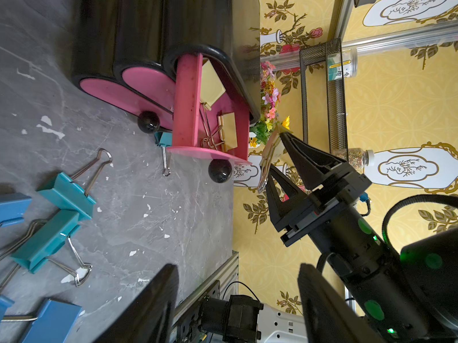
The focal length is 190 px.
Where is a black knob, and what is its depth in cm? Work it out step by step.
Position in the image: (149, 119)
Edges: (137, 121), (159, 123)
Span in the image = √((159 - 137)² + (123 - 121)²) = 22 px
Actual span ≈ 3.0 cm
Distance = focal length · actual span / span in the image = 190 · 3.0 / 22 = 25.9 cm
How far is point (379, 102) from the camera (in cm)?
69.0
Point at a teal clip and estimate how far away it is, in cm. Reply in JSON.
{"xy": [69, 197], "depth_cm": 19.3}
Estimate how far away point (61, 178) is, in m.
0.20
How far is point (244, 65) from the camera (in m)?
0.22
